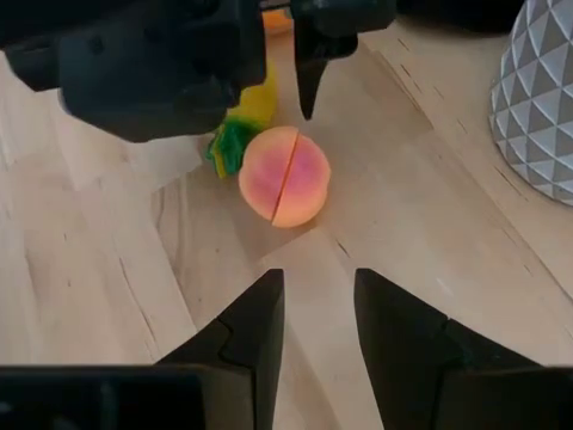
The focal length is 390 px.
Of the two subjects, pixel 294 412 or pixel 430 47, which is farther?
pixel 430 47

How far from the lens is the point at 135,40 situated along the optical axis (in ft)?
0.39

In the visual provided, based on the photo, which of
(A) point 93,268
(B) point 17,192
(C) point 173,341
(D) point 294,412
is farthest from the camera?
(B) point 17,192

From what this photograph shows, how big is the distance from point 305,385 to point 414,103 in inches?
7.23

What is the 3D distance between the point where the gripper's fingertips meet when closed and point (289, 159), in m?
0.10

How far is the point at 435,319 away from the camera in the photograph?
0.245 feet

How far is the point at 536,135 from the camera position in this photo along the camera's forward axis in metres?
0.18

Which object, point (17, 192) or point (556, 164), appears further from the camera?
point (17, 192)

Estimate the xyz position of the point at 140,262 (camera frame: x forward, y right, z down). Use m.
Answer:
(0.246, -0.093, 0.030)

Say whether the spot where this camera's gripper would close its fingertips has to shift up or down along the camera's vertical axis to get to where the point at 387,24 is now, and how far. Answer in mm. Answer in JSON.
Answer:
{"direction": "up", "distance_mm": 97}

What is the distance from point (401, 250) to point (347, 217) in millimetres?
36

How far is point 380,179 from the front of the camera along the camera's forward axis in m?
0.23

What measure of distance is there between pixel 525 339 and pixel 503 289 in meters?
0.03

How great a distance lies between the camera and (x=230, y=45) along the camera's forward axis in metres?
0.12

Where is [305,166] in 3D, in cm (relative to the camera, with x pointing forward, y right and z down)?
(20.3, 1.0, -2.5)

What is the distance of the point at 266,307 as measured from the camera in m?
0.08

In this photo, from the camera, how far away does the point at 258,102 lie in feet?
0.78

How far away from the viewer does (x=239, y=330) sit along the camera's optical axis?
6.9cm

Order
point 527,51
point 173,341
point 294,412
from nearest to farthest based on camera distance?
point 527,51
point 294,412
point 173,341

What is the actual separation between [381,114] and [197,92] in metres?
0.16

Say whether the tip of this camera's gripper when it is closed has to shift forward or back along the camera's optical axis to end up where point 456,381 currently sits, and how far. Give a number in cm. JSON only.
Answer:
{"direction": "back", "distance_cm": 5.3}

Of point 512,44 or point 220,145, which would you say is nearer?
point 512,44

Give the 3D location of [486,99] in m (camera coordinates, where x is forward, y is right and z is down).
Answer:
(0.241, 0.125, -0.072)

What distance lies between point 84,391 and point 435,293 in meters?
0.20

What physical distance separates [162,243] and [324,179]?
0.11 metres

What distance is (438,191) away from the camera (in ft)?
0.74

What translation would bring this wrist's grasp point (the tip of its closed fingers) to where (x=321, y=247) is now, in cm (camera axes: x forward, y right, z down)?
(11.9, 0.9, 0.0)
